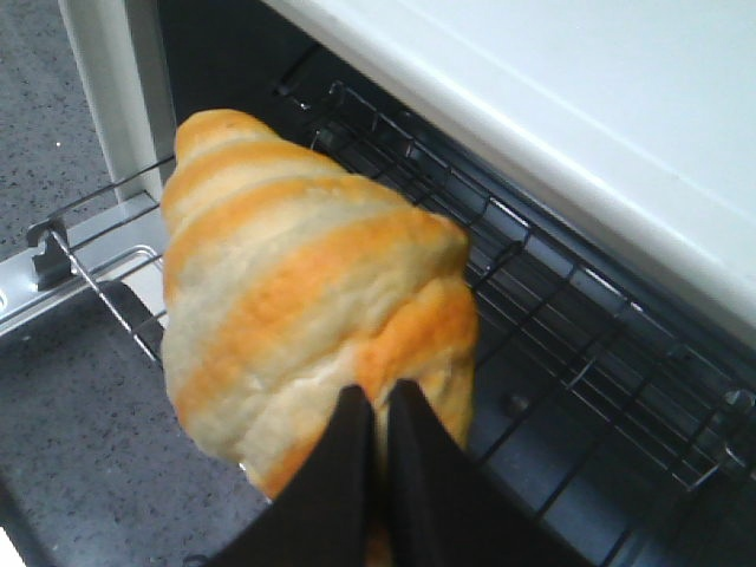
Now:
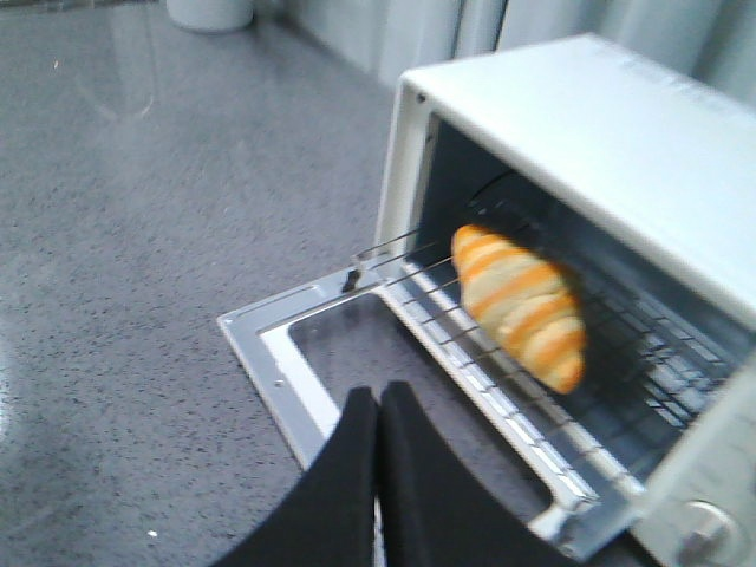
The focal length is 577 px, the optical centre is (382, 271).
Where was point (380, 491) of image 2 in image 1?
on the gripper
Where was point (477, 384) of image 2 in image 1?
hidden
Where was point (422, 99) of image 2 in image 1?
out of view
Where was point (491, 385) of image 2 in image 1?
hidden
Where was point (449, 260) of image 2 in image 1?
hidden
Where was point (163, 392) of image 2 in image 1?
out of view
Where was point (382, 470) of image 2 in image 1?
on the gripper
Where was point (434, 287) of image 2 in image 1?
hidden
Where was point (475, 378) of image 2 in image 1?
hidden
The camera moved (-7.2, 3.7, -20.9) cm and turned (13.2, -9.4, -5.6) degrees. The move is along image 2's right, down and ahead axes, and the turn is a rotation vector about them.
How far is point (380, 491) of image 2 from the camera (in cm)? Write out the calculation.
In image 1: it moves with the camera, so can't triangulate
Depth ≈ 9.0 cm
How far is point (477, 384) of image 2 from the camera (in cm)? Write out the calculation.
In image 1: hidden, so can't triangulate
Depth ≈ 40.1 cm
